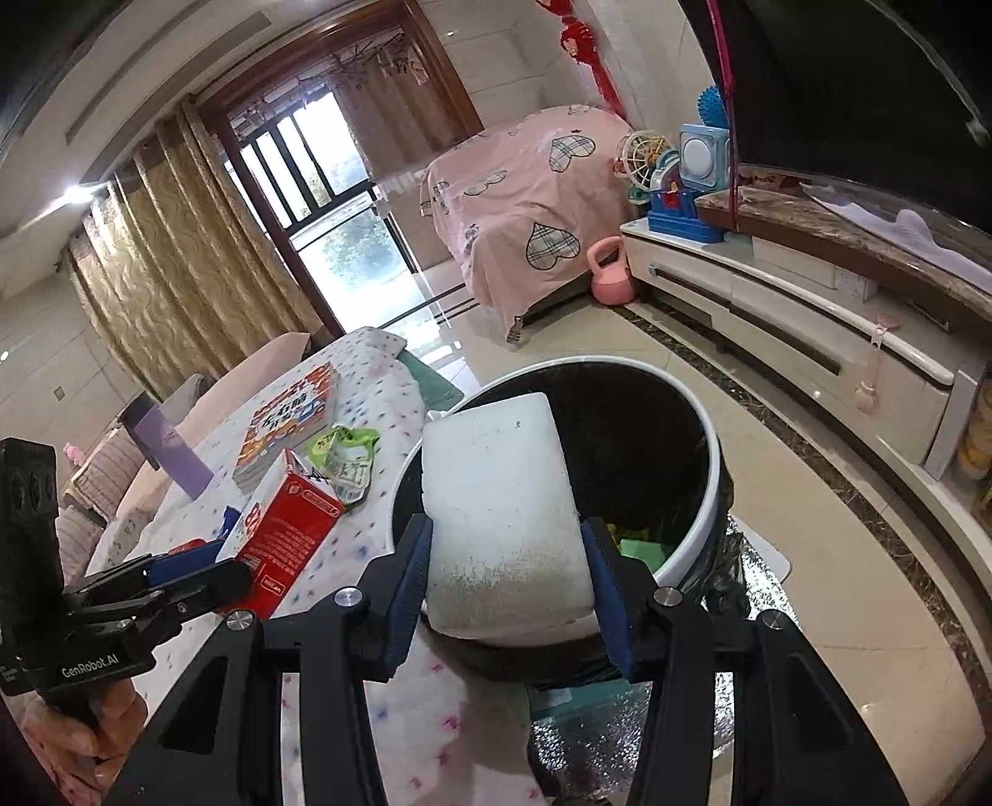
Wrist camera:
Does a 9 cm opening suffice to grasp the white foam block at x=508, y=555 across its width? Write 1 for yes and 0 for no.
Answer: 1
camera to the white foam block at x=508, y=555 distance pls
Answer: 10 cm
